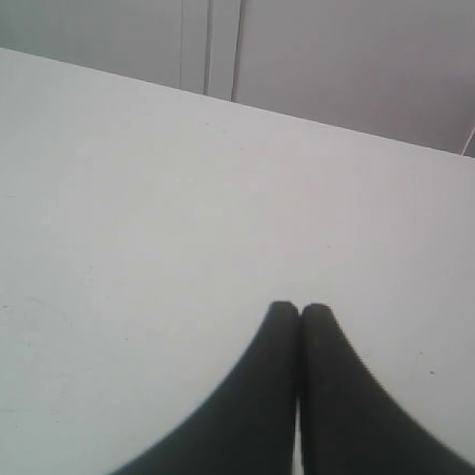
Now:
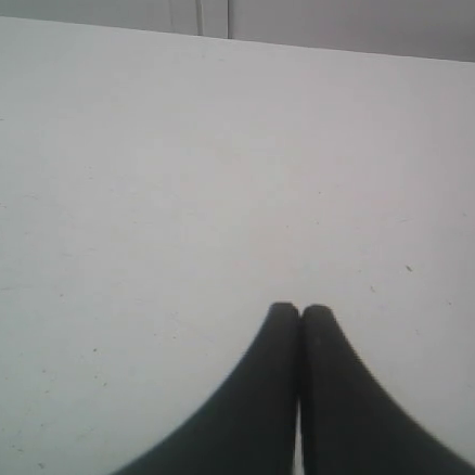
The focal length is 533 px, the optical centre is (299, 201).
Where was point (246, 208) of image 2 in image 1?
[236, 330]
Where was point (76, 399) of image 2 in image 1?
out of view
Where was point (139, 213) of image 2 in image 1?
[139, 328]
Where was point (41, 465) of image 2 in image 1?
out of view
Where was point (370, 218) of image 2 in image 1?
hidden
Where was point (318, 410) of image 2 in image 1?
on the gripper
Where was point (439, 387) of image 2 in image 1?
out of view
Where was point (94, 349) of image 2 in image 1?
out of view
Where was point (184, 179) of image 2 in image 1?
[183, 289]
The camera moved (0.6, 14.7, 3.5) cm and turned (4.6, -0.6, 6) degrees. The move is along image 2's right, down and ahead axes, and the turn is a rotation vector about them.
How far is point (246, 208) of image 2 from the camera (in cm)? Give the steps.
Match in image 1: (236, 330)
Lens distortion: small
Without the rotation = (236, 330) rotated by (-4.6, 0.6, -6) degrees = (257, 382)
Shift in y = 382 - 208 = 174 px
Pixels from centre = 382 - 201 = 181 px
Depth = (focal length × move down - pixels from centre × move ahead) / shift = (533 × 14.7 - 181 × 3.5) / 174 = (7835.1 - 633.5) / 174 = 7201.6 / 174 = 41.4 cm
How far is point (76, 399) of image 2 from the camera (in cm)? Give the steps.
Match in image 1: out of view, so can't triangulate
Estimated depth ≈ 28.2 cm
